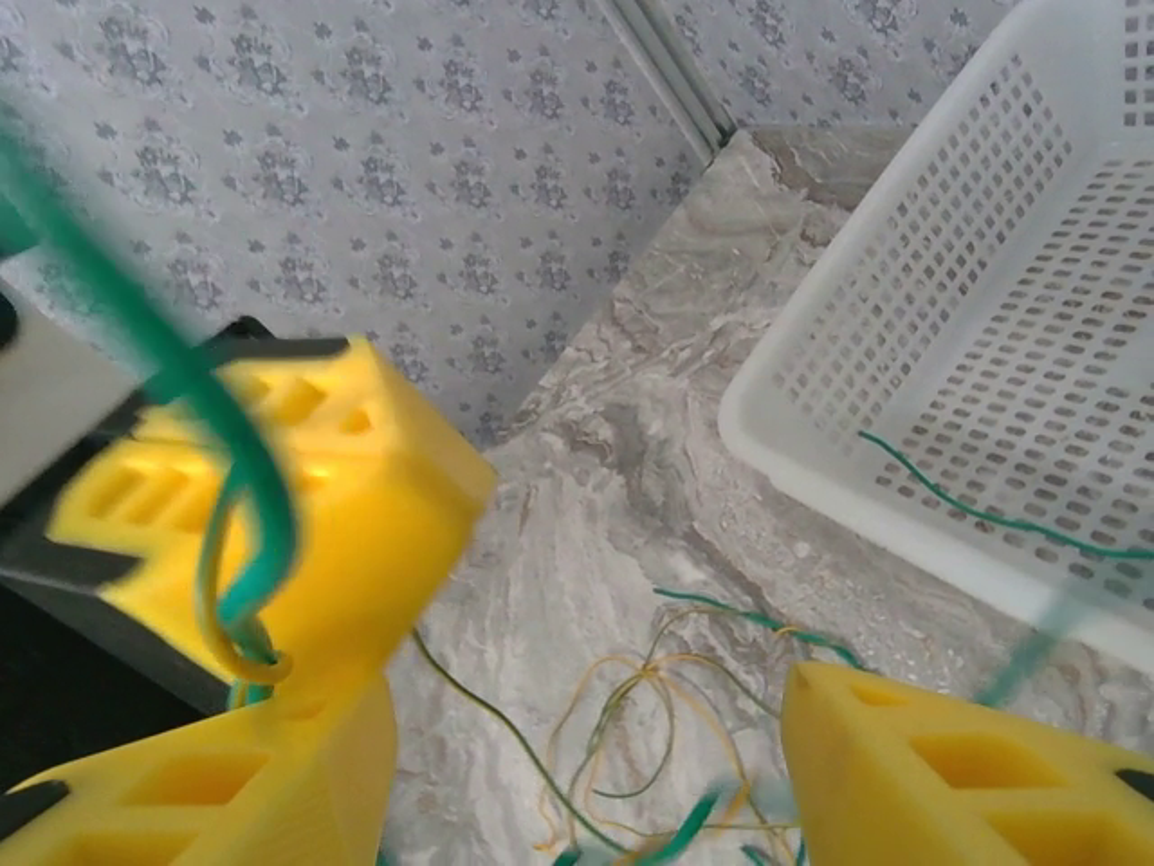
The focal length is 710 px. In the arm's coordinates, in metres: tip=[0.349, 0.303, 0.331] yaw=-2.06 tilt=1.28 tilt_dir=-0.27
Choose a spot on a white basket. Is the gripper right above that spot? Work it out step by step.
White basket: at (967, 325)
Spot straight below the gripper: below the picture
Error right in the picture ≈ 0.092 m
Error up in the picture ≈ 0.308 m
Picture right, in the arm's axes = (cos(yaw), sin(yaw)) = (cos(-2.06), sin(-2.06)) = (-0.470, -0.883)
Picture up, in the arm's axes = (-sin(yaw), cos(yaw)) = (0.883, -0.470)
Move = error right × picture right + error up × picture up = 0.092 × (-0.470, -0.883) + 0.308 × (0.883, -0.470) = (0.229, -0.226) m
New position = tip + move = (0.349, 0.303) + (0.229, -0.226) = (0.578, 0.077) m
Length of the move = √(0.229² + (-0.226)²) = 0.322 m
Lined up (within 0.02 m)? 0.322 ≥ 0.02, so no
